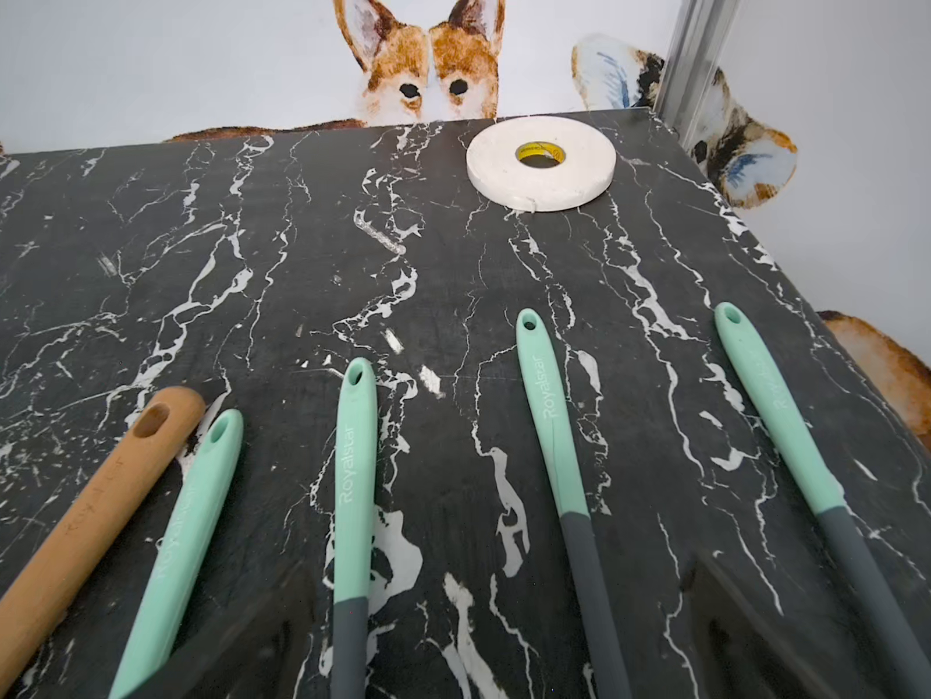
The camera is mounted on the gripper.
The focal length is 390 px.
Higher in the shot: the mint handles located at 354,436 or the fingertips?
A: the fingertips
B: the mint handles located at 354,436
B
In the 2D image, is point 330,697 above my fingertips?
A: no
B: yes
A
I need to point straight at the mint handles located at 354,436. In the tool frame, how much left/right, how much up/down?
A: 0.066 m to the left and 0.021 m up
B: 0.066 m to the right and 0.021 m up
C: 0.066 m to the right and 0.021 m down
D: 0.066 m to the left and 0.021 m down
D
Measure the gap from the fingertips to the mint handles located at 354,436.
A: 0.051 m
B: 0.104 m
B
